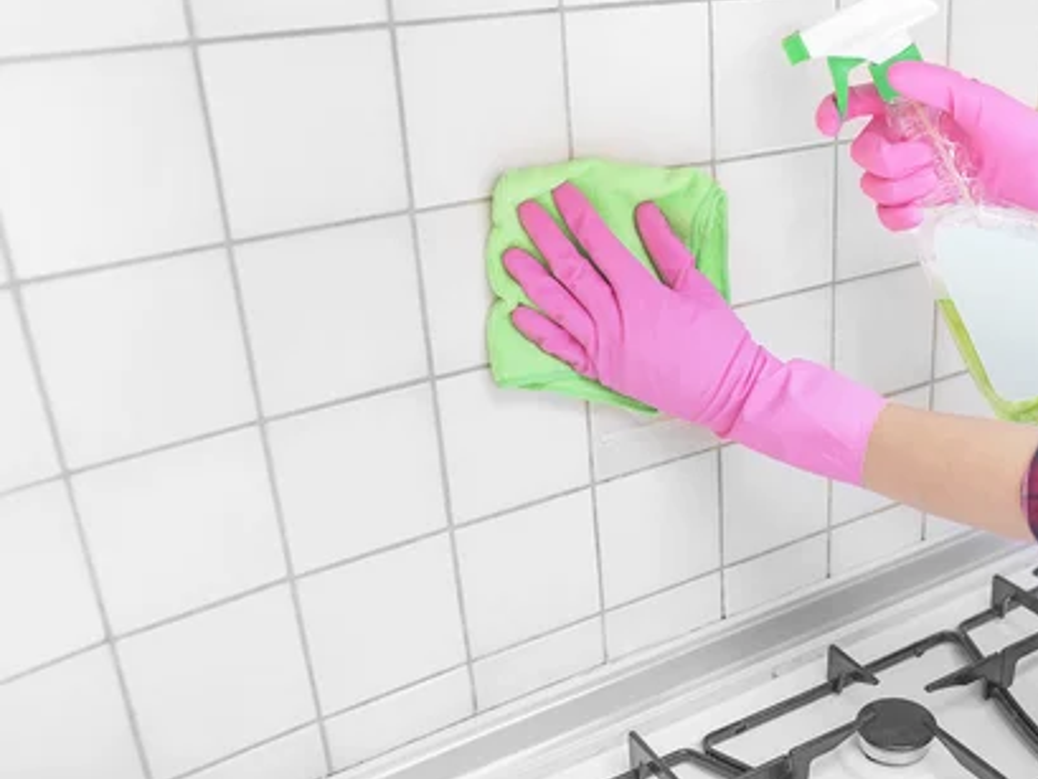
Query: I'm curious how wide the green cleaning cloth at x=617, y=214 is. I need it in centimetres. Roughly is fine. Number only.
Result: 15
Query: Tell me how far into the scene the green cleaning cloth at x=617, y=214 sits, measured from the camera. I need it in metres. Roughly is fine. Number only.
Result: 1.06
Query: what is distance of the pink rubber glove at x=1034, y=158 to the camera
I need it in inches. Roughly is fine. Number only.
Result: 43
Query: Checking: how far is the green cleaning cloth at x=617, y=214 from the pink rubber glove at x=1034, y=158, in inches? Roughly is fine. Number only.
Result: 10
